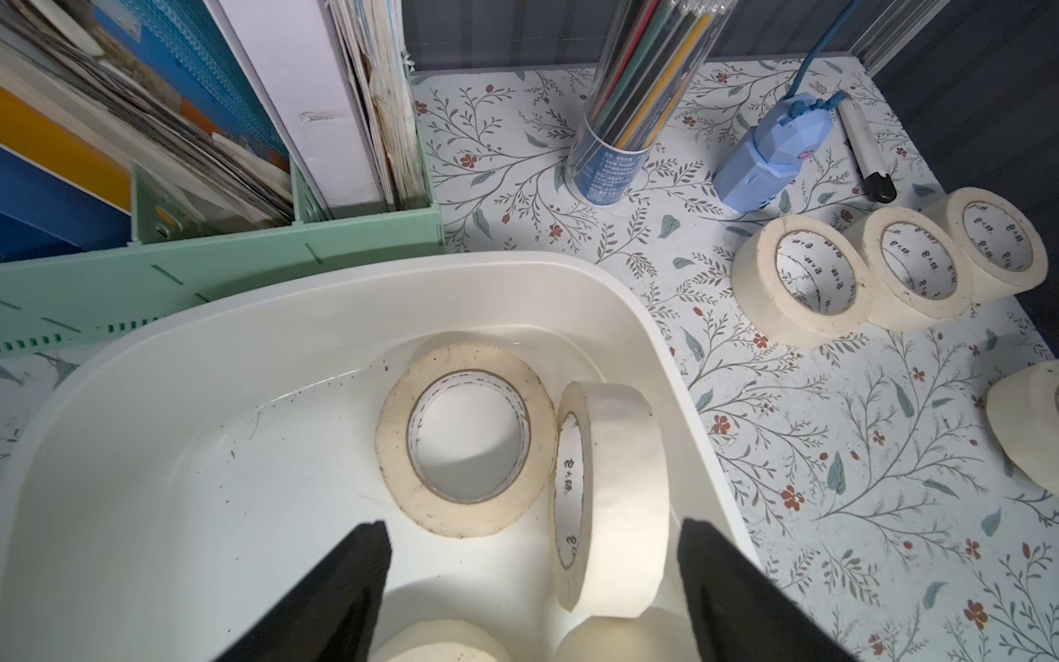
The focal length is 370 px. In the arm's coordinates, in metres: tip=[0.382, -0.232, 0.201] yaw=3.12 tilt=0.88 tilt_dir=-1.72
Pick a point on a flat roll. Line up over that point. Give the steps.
Flat roll: at (464, 439)
Spot straight below the gripper: (490, 515)
Error right in the image ~ -0.020 m
Error up in the image ~ 0.047 m
Image right, in the arm's axes = (cos(yaw), sin(yaw)) = (cos(3.12), sin(3.12)) = (-1.000, 0.022)
Image up, in the arm's axes = (-sin(yaw), cos(yaw)) = (-0.022, -1.000)
Move = error right * image right + error up * image up = -0.020 * (-1.000, 0.022) + 0.047 * (-0.022, -1.000) = (0.019, -0.047) m
Target = tip + move = (0.382, -0.232) + (0.019, -0.047) = (0.401, -0.279) m
Length of the move = sqrt(0.019**2 + (-0.047)**2) = 0.051 m
Lined up already (within 0.02 m)? 0.051 >= 0.02, so no
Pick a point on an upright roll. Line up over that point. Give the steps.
Upright roll: at (610, 498)
Spot straight below the gripper: (490, 515)
Error right in the image ~ 0.048 m
Error up in the image ~ 0.008 m
Image right, in the arm's axes = (cos(yaw), sin(yaw)) = (cos(3.12), sin(3.12)) = (-1.000, 0.022)
Image up, in the arm's axes = (-sin(yaw), cos(yaw)) = (-0.022, -1.000)
Move = error right * image right + error up * image up = 0.048 * (-1.000, 0.022) + 0.008 * (-0.022, -1.000) = (-0.048, -0.007) m
Target = tip + move = (0.382, -0.232) + (-0.048, -0.007) = (0.334, -0.239) m
Length of the move = sqrt((-0.048)**2 + (-0.007)**2) = 0.049 m
Lined up already (within 0.02 m)? 0.049 >= 0.02, so no
